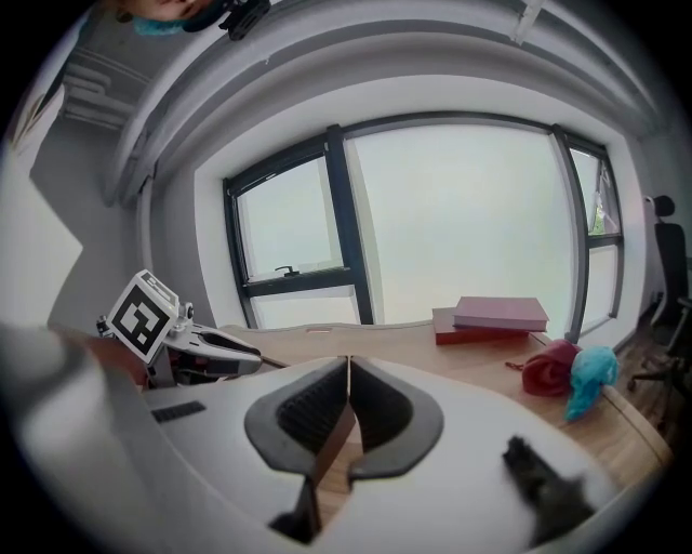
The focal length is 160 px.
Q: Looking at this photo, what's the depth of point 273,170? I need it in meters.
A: 0.938m.
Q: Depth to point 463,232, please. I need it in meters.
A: 0.805m.
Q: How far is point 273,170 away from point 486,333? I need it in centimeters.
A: 135.6cm.
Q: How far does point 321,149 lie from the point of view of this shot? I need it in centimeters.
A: 84.2cm.
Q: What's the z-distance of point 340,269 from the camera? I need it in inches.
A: 37.0in.
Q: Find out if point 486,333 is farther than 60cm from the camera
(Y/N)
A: N.
